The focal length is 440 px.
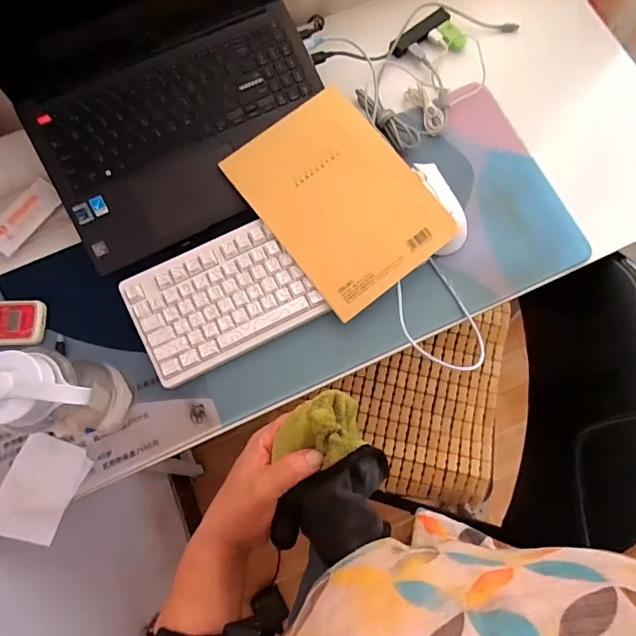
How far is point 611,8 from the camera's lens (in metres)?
0.746

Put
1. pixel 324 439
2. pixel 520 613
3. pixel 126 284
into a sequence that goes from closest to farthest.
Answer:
pixel 520 613 → pixel 324 439 → pixel 126 284

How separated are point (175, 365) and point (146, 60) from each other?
0.390 metres

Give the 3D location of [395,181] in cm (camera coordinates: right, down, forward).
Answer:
(9.6, -16.9, 54.8)

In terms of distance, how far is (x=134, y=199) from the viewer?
1.846 ft

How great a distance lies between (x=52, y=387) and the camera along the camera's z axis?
14.34 inches

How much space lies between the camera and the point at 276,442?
36.2cm

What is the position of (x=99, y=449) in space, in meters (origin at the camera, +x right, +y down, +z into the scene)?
(-0.259, 0.155, 0.523)

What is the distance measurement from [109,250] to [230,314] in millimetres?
179

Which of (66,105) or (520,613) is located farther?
(66,105)

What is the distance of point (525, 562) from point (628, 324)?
0.426 metres

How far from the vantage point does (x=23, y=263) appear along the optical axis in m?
0.587

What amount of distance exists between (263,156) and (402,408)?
55.0 centimetres

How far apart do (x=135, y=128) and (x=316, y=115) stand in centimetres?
22.9

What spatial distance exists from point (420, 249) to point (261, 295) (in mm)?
205

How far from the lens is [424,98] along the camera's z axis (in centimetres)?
61.7

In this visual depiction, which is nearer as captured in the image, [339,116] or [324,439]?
[324,439]

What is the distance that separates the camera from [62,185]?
1.812 ft

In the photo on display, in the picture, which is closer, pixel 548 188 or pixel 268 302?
pixel 268 302

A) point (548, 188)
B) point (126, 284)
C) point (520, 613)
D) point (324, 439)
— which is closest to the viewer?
point (520, 613)

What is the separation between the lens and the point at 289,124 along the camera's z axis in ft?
1.841

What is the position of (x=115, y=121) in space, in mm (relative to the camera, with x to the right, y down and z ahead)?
(-254, -246, 554)

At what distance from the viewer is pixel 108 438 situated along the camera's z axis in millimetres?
529
